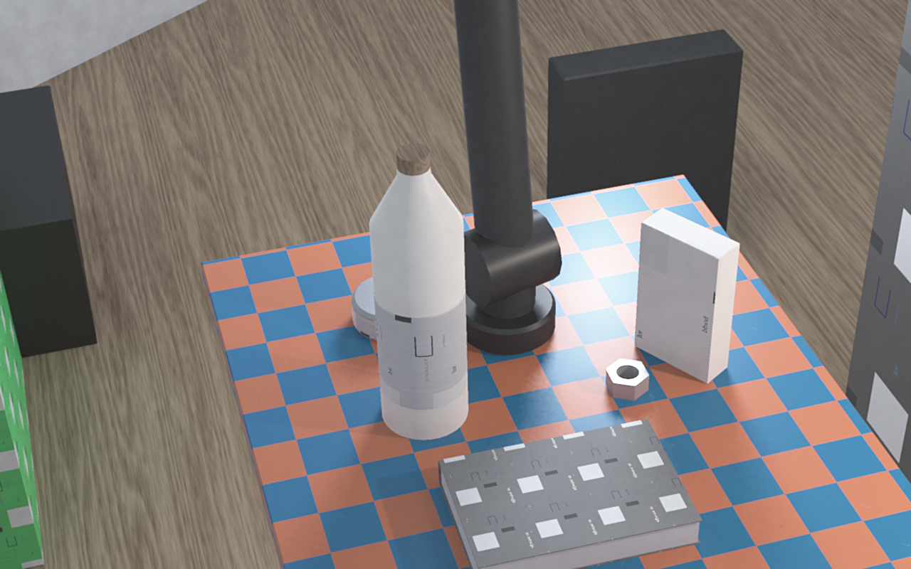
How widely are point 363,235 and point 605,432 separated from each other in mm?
460

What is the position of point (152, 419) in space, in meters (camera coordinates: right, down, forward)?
(-0.569, 0.253, 3.034)

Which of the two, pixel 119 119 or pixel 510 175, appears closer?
pixel 510 175

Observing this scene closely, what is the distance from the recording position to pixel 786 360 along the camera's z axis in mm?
1695

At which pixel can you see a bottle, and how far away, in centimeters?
[420, 301], 150.6 centimeters

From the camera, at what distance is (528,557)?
1441 millimetres

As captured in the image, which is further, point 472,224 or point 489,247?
point 472,224

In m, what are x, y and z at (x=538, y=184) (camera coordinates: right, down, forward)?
(0.187, -0.225, 3.637)

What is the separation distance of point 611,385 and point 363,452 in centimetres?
26.4

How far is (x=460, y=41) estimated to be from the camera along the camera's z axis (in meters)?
1.556

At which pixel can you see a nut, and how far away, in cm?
(627, 379), 167.6 cm

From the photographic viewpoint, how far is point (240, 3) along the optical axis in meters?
4.381

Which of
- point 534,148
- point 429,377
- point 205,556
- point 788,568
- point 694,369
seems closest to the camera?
point 788,568

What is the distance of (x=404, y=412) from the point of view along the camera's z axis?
5.229 feet

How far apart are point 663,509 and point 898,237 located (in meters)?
0.749

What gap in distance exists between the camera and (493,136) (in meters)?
1.589

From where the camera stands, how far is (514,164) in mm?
1610

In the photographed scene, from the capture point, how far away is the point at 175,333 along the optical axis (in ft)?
10.622

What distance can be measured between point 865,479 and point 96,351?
1.985m
